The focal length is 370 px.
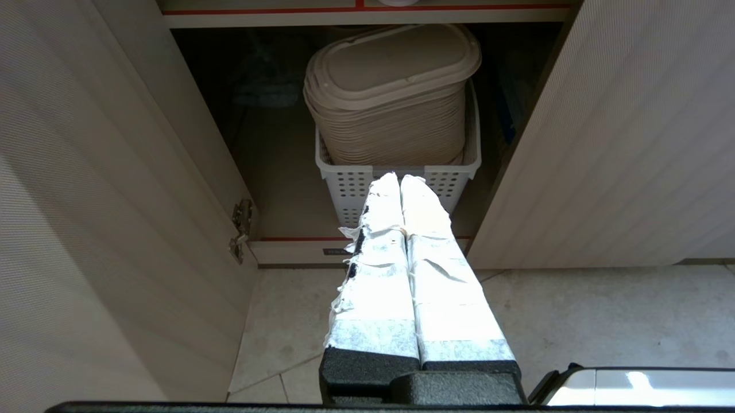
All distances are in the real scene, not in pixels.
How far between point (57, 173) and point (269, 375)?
0.50m

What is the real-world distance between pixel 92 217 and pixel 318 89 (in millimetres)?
305

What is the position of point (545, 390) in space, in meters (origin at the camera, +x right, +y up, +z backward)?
(0.209, -0.212, -0.436)

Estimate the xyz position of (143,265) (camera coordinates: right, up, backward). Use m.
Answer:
(-0.238, -0.057, -0.389)

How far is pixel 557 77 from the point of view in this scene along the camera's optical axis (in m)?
0.34

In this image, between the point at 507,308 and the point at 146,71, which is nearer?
the point at 146,71

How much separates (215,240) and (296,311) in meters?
0.26

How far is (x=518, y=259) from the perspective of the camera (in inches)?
26.98

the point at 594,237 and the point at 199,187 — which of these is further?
the point at 594,237

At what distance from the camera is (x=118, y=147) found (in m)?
0.35

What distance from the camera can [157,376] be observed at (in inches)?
16.70

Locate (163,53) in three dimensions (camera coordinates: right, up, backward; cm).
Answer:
(-23.2, 17.8, -41.5)

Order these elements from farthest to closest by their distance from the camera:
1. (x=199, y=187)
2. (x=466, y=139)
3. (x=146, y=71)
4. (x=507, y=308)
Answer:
(x=507, y=308), (x=466, y=139), (x=199, y=187), (x=146, y=71)

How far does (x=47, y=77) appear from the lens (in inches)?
10.81

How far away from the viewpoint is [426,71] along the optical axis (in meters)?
0.49

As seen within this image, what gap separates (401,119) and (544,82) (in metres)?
0.21

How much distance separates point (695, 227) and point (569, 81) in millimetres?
437

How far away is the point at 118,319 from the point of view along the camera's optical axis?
0.36 metres

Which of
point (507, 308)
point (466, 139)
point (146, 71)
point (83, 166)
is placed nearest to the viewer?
point (83, 166)

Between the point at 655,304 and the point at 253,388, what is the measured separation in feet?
2.56

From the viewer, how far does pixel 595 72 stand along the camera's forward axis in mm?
337

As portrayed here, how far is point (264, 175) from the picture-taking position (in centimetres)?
81.2

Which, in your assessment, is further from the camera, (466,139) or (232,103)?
(232,103)
